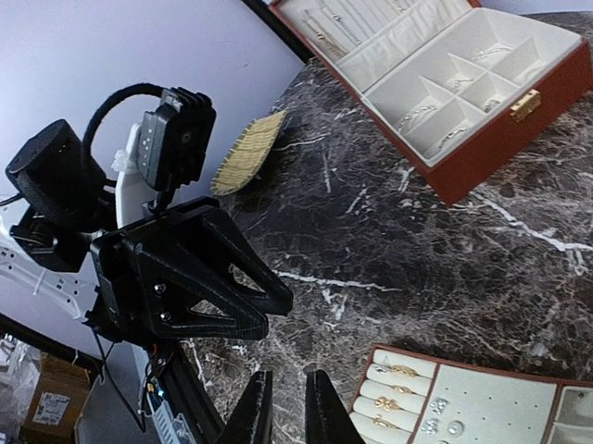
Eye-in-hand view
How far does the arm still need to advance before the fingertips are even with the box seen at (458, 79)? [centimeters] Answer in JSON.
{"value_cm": 33.7}
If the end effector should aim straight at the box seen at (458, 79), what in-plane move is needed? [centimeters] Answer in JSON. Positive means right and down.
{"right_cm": 22.4, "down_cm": -10.8}
